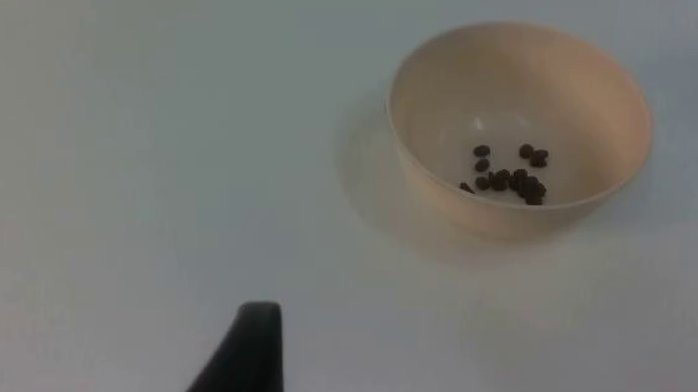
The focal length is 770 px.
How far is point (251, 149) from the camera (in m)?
0.512
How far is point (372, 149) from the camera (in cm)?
50.9
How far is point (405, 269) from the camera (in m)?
0.449
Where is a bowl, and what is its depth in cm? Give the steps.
Position in the image: (579, 97)
Edge pixels: (400, 159), (643, 96)
Span in the image = √((643 - 400)² + (159 - 96)²) = 251 px
True span ≈ 14.5 cm
Depth = focal length · true span / span in the image = 770 · 14.5 / 251 = 44.5 cm
